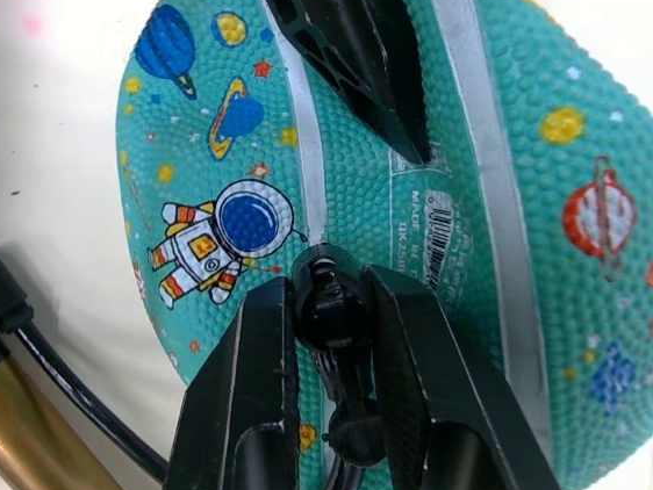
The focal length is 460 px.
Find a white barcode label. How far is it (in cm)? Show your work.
Pixel: (438, 207)
Opposite edges: (437, 287), (439, 192)
Size in the image = sqrt((439 - 437)^2 + (287 - 192)^2) = 95 px
Physical size: about 2.0 cm
Depth = focal length * physical size / size in the image = 460 * 2.0 / 95 = 9.7 cm
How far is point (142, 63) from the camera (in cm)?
11.7
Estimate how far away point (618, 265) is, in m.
0.07
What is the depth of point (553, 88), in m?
0.08
